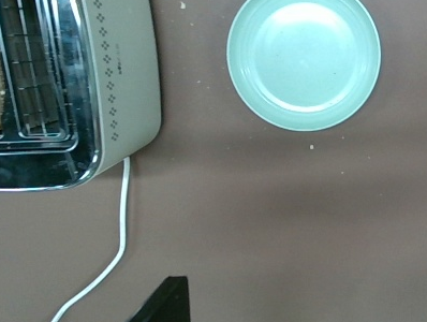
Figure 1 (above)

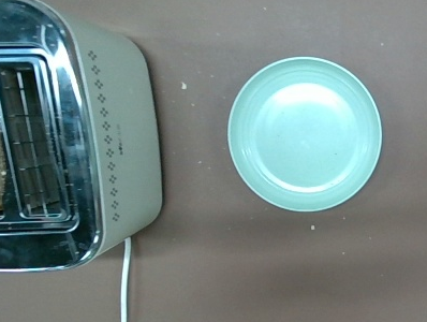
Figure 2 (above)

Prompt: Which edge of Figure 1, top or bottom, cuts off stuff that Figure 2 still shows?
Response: top

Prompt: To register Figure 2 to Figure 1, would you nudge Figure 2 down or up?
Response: up

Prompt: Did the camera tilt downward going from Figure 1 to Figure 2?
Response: no

